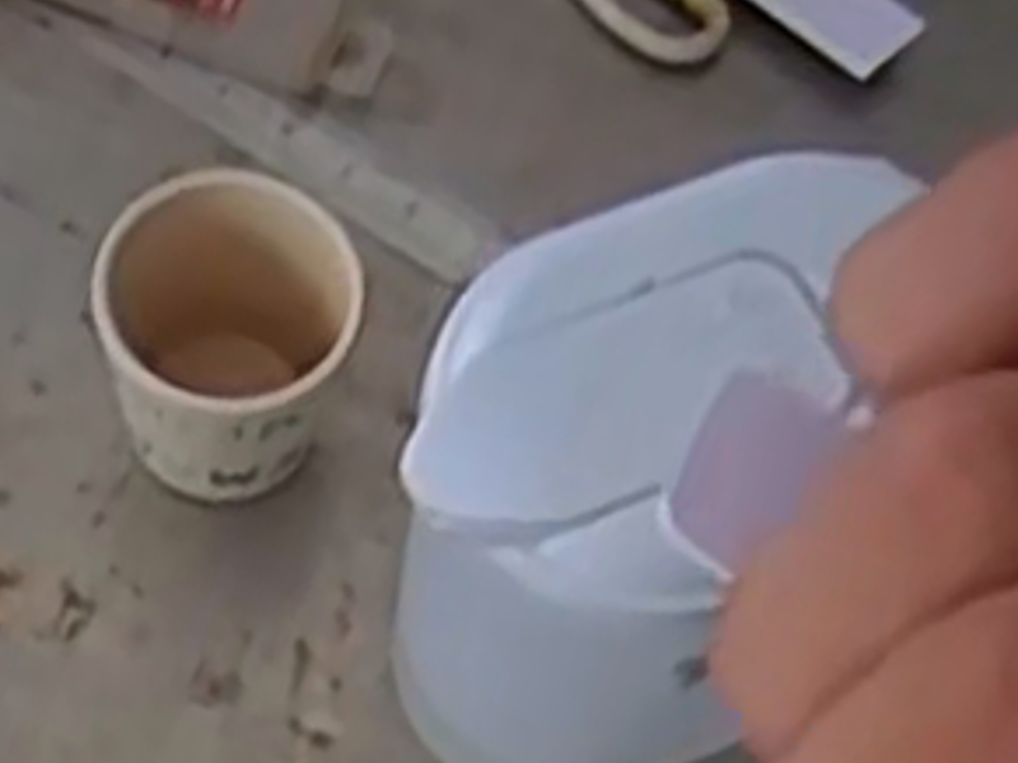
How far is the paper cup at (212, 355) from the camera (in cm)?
66.1
